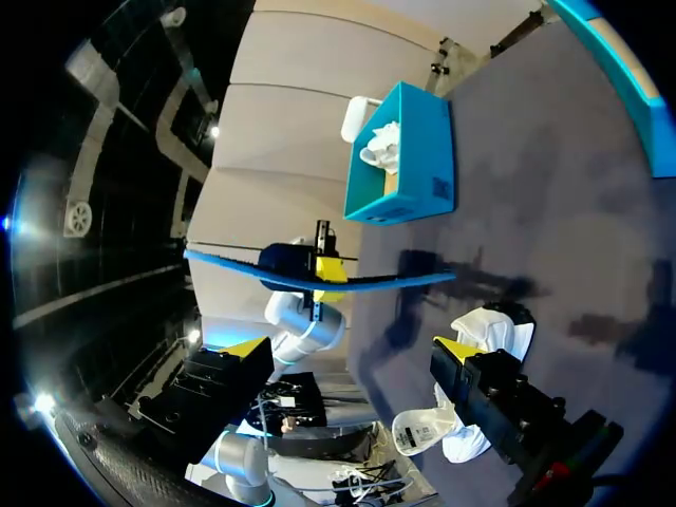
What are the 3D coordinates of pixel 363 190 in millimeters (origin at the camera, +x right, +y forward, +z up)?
(39, 746, 240)

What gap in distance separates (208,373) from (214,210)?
1.818 meters

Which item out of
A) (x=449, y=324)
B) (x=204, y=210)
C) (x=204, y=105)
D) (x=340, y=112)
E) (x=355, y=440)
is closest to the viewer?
(x=449, y=324)

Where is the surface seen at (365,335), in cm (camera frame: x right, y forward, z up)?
(5.1, 82.0, -29.0)

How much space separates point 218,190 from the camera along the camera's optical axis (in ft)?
5.058

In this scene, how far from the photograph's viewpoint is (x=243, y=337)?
6.037 feet

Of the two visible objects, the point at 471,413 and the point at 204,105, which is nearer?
the point at 471,413

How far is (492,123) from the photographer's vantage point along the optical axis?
30.4cm

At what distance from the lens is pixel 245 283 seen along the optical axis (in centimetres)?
165.7

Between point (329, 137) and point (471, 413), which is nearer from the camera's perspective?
point (471, 413)

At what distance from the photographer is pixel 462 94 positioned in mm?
370

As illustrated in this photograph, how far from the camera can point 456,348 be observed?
0.097 metres

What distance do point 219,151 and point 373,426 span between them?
3362 millimetres

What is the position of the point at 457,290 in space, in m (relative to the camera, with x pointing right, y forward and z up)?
(0.206, 0.399, -0.061)

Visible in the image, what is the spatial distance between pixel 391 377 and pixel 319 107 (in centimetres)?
199.1

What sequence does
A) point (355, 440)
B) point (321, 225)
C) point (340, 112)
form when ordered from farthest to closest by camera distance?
point (355, 440), point (340, 112), point (321, 225)

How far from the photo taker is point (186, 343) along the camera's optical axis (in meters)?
4.357

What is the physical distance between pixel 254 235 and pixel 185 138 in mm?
4250

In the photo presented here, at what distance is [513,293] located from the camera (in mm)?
273

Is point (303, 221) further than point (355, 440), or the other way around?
point (355, 440)

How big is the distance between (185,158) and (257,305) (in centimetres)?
435.4

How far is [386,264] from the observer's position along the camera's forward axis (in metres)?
0.718

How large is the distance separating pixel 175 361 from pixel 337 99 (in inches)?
248.75
